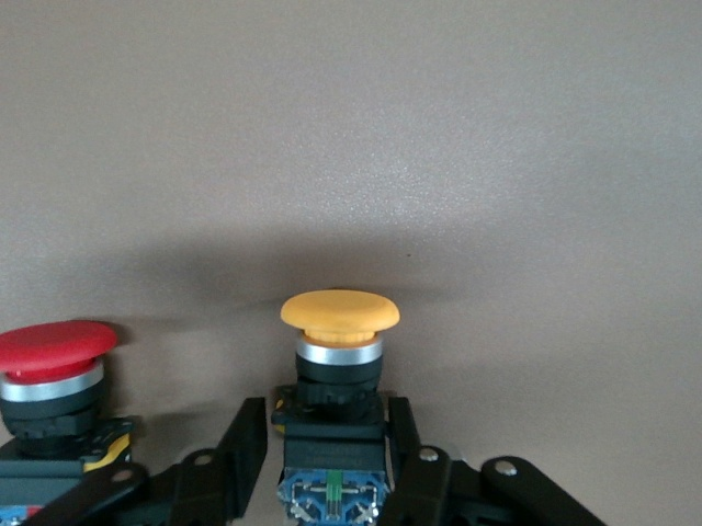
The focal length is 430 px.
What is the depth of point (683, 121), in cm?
16.0
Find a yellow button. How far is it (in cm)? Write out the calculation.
Pixel: (332, 317)
Opposite edges: (281, 317), (399, 317)
Apparent size = 399 − 281 = 118 px
Real size ≈ 4.1 cm
Distance = focal length × real size ÷ apparent size = 430 × 4.1 ÷ 118 = 14.9 cm
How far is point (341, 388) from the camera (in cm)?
14.3
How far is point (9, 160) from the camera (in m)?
0.158
